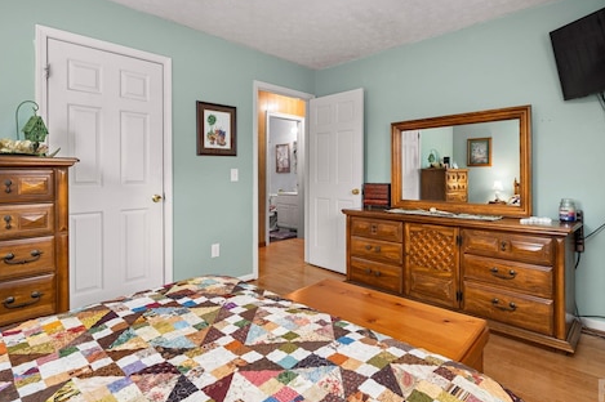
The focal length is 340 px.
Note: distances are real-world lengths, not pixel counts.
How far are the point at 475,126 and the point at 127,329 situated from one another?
298 cm

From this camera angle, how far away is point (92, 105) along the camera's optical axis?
268 cm

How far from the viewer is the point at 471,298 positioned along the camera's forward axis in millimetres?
2598

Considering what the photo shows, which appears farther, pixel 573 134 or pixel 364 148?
pixel 364 148

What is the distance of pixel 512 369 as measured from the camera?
6.75 ft

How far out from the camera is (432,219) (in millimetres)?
2806

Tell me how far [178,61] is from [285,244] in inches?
132

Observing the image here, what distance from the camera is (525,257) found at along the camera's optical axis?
2.31 metres

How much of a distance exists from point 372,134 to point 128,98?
7.97ft

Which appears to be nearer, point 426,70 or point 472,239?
point 472,239

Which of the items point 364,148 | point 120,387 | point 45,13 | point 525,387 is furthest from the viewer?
point 364,148

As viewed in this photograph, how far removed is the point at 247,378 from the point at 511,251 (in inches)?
87.3

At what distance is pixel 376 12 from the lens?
2.72 m

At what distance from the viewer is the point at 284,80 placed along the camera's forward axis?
3.97 meters

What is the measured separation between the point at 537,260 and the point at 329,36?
102 inches

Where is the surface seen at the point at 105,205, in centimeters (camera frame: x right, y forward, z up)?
(-155, 280, -3)

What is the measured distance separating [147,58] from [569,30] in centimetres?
324

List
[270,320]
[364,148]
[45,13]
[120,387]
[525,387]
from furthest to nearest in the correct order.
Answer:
[364,148], [45,13], [525,387], [270,320], [120,387]

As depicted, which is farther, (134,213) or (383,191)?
(383,191)

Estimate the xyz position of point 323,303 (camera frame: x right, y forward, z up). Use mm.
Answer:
(116, 1875, -543)

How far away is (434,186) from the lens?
3.29 m

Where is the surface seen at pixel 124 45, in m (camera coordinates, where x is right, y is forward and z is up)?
(-1.44, 2.79, 1.27)

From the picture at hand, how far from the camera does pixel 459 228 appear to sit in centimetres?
264
